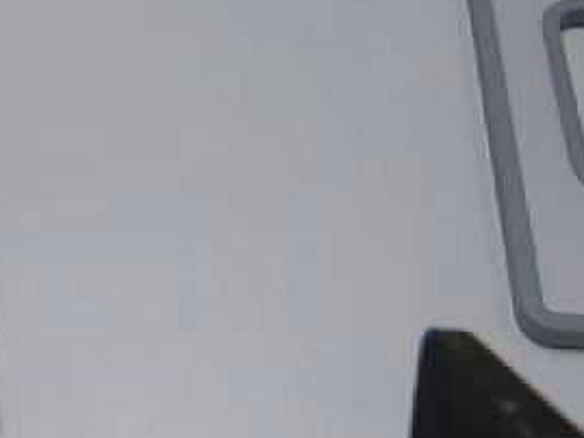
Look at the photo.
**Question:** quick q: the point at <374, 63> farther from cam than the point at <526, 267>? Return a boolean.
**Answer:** True

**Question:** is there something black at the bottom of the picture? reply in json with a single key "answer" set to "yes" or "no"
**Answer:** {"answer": "yes"}

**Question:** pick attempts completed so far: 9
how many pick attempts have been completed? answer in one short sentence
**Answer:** 9 pick attempts have been completed so far.

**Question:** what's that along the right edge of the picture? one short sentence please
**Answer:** it's a pale item with a grey, rounded-corner border, only partly in view.

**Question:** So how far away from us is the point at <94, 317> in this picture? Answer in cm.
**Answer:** 38.6

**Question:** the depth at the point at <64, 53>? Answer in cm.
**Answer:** 46.1

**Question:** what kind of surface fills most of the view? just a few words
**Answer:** a plain, pale grey surface

